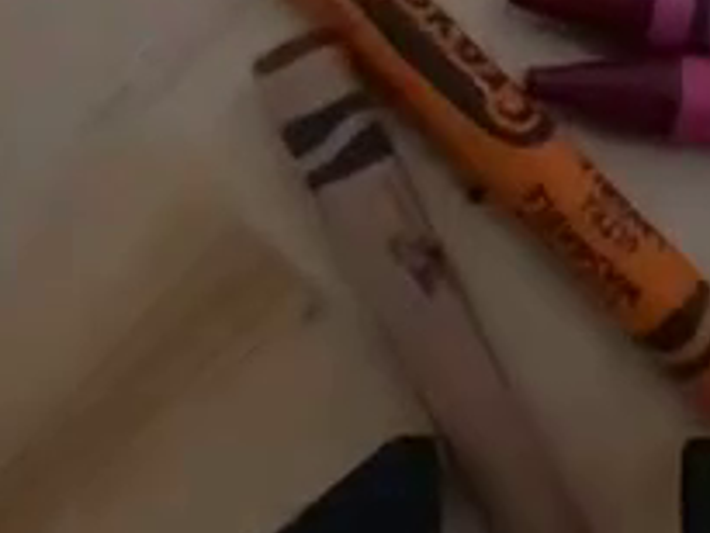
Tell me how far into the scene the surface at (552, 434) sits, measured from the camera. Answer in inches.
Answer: Around 4.3 inches.
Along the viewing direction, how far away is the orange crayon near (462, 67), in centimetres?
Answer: Around 10.3 centimetres.
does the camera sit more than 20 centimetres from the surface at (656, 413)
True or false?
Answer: False.
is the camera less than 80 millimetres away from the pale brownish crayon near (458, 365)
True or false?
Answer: False.
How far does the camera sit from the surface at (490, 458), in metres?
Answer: Around 0.108 metres.
